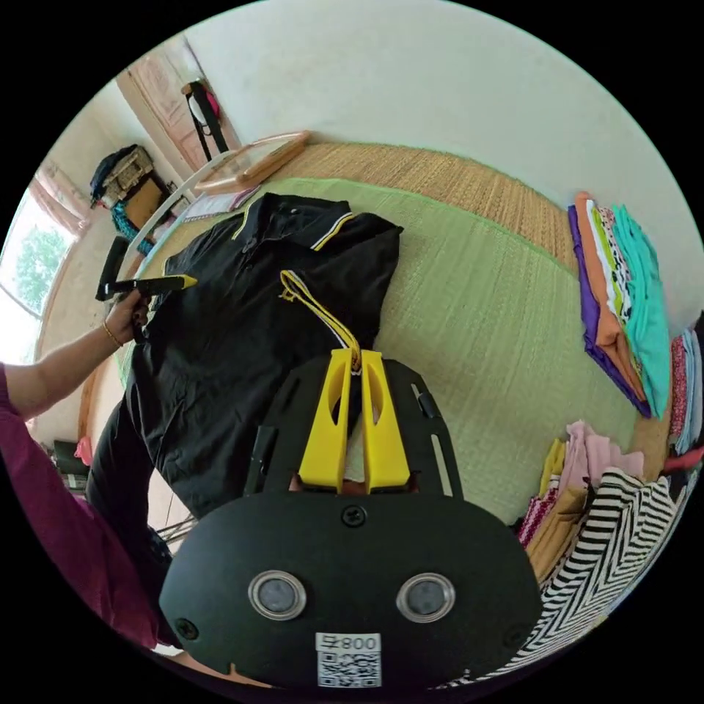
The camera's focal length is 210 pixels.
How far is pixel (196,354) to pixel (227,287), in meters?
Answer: 0.130 meters
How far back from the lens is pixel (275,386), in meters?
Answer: 0.250 meters
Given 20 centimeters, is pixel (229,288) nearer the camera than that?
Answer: no
